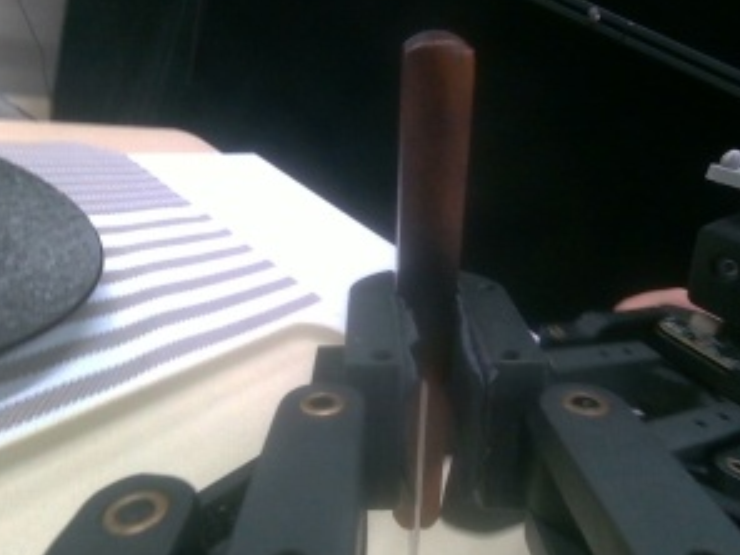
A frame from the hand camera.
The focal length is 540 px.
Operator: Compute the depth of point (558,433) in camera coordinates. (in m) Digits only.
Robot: 0.063
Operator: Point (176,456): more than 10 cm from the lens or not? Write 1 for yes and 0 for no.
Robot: 1
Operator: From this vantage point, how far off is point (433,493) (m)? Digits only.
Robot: 0.102
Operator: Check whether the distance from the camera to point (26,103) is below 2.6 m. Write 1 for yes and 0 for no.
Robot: 1
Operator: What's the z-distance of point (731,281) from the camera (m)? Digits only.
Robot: 0.163
